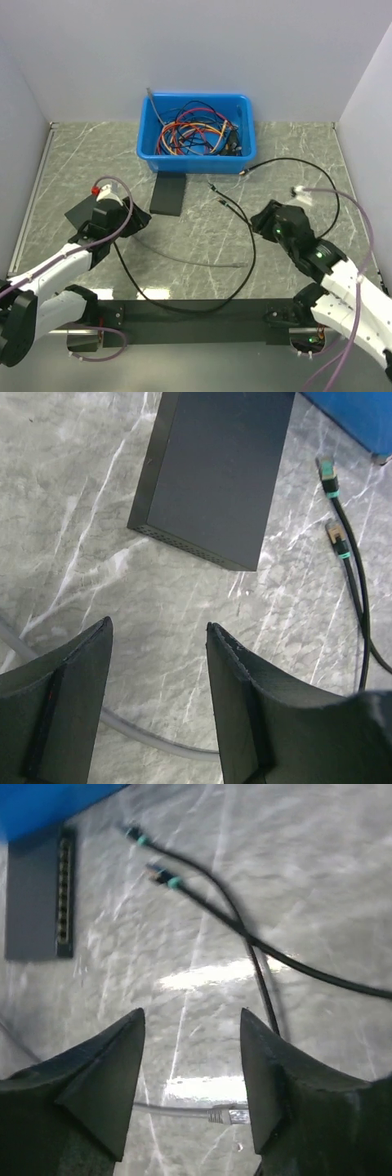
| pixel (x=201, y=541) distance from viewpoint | 20.6 cm |
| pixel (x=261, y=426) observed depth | 23.5 cm |
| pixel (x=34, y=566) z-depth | 16.6 cm |
